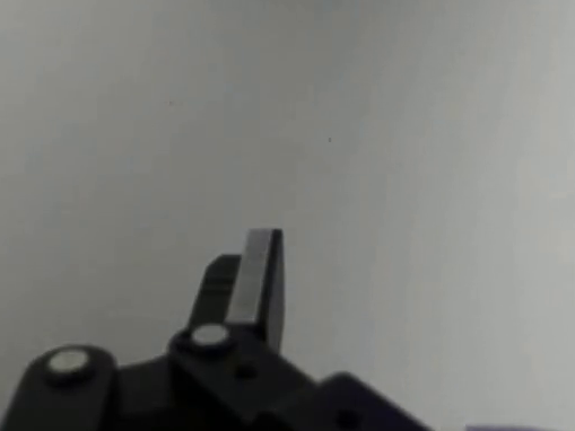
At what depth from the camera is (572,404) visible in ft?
1.318

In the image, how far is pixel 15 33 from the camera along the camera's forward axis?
11.01 inches

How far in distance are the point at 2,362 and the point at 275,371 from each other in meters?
0.253

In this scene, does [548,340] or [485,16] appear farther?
[548,340]

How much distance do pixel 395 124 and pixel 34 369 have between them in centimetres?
23.0

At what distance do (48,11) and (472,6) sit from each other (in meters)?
0.163

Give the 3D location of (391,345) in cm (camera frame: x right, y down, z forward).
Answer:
(4.9, 6.1, 36.3)

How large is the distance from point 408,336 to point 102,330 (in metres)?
0.137

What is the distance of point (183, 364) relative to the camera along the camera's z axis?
11.2cm

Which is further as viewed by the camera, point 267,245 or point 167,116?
point 167,116

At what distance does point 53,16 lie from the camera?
27.9cm

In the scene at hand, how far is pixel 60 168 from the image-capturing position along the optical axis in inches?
11.88

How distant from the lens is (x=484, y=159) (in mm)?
333

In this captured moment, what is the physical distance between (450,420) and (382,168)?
0.144m

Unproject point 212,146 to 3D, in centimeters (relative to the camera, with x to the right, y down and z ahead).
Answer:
(-2.9, -2.8, 30.9)

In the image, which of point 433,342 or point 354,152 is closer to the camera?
point 354,152

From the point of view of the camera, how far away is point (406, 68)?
0.310 meters

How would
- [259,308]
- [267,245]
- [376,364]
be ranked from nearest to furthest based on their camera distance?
[259,308] < [267,245] < [376,364]

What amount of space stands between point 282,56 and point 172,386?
0.203 meters

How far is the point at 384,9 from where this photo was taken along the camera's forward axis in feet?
0.979

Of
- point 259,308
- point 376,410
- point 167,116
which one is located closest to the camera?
point 376,410

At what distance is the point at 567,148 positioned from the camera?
0.338 metres

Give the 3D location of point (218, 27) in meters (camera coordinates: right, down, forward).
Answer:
(-0.026, -0.071, 0.290)
